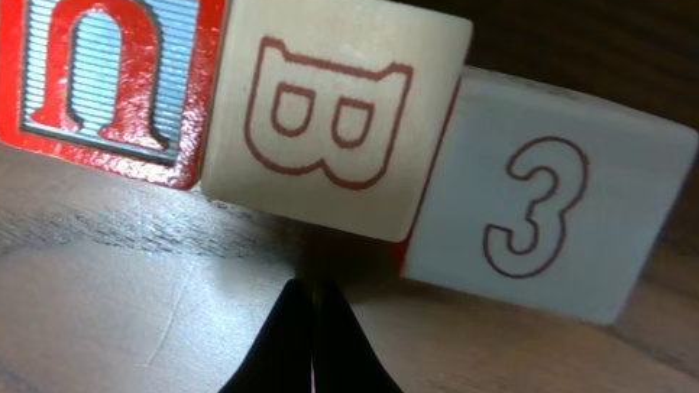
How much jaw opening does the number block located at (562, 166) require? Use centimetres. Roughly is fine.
The number block located at (562, 166): about 3 cm.

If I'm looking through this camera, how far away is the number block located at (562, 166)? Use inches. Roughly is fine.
Estimated at 2 in.

